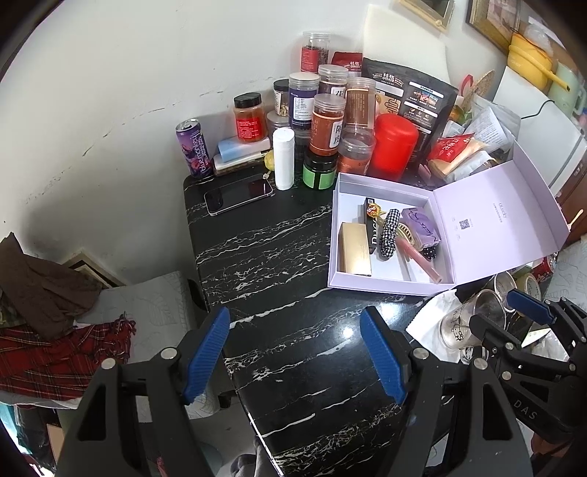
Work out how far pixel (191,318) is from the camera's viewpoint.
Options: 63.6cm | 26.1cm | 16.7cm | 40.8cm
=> 63.6cm
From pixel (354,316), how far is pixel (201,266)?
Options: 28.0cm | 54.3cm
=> 28.0cm
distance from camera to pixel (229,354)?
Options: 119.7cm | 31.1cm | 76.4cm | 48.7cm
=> 31.1cm
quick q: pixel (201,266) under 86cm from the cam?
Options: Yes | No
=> Yes
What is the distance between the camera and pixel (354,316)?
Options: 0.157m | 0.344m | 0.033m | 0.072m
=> 0.344m
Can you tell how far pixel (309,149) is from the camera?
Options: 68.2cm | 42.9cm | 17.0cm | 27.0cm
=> 42.9cm
